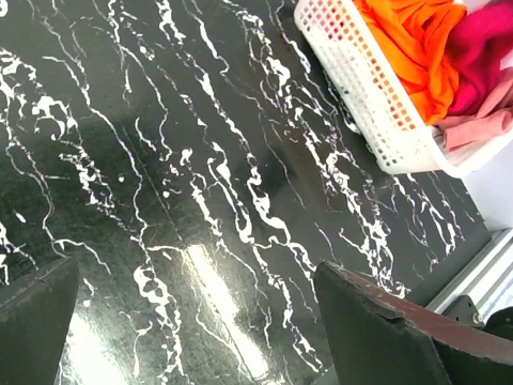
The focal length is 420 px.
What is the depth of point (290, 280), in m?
0.477
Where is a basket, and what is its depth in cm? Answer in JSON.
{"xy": [405, 145], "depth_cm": 53.4}
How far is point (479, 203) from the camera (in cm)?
74.1
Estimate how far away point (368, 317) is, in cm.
10.6
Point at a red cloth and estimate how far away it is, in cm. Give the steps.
Location: (485, 35)
Endpoints: (449, 40), (500, 66)
Apparent size = √((500 − 449)² + (66 − 40)²) = 57 px
True size ≈ 6.8 cm
Distance = focal length × true size ÷ apparent size = 420 × 6.8 ÷ 57 = 50.1 cm
